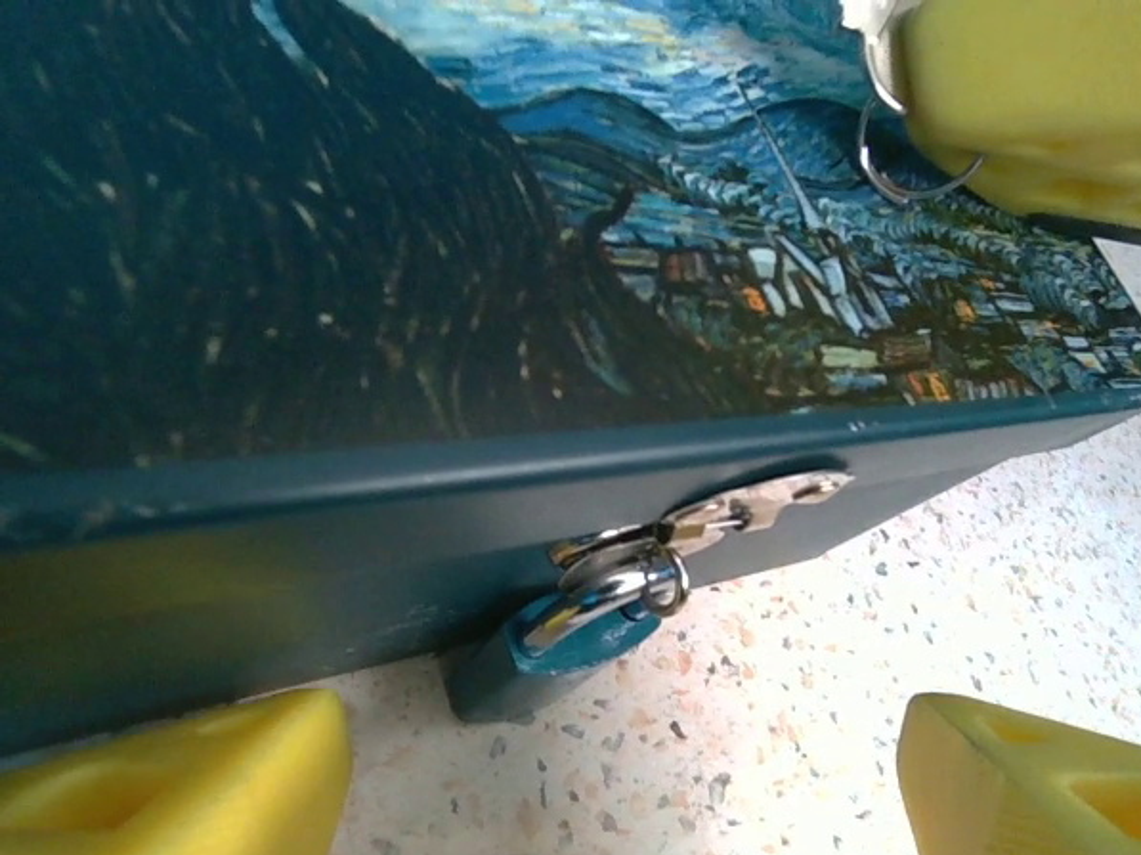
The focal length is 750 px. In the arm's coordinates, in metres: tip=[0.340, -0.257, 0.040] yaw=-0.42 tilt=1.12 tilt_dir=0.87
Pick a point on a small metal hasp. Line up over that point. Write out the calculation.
Small metal hasp: at (755, 509)
Where the gripper would land: (531, 767)
Gap right in the image ~ -0.003 m
Gap up in the image ~ 0.014 m
Image right, in the arm's axes = (cos(yaw), sin(yaw)) = (cos(-0.42), sin(-0.42)) = (0.913, -0.408)
Image up, in the arm's axes = (-sin(yaw), cos(yaw)) = (0.408, 0.913)
Move = gap right * image right + gap up * image up = -0.003 * (0.913, -0.408) + 0.014 * (0.408, 0.913) = (0.003, 0.014) m
New position = tip + move = (0.340, -0.257) + (0.003, 0.014) = (0.343, -0.243) m
Distance to move = sqrt(0.003**2 + 0.014**2) = 0.014 m
Lined up already (within 0.02 m)? 0.014 < 0.02, so yes
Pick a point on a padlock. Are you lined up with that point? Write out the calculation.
Padlock: at (583, 628)
Where the gripper would land: (531, 767)
Gap right in the image ~ -0.008 m (measured in the arm's xy plane; from this camera angle, the point appears right of the landing spot)
Gap up in the image ~ 0.011 m
Image right, in the arm's axes = (cos(yaw), sin(yaw)) = (cos(-0.42), sin(-0.42)) = (0.913, -0.408)
Image up, in the arm's axes = (-sin(yaw), cos(yaw)) = (0.408, 0.913)
Move = gap right * image right + gap up * image up = -0.008 * (0.913, -0.408) + 0.011 * (0.408, 0.913) = (-0.003, 0.013) m
New position = tip + move = (0.340, -0.257) + (-0.003, 0.013) = (0.337, -0.244) m
Distance to move = sqrt((-0.003)**2 + 0.013**2) = 0.013 m
Lined up (within 0.02 m)? 0.013 < 0.02, so yes
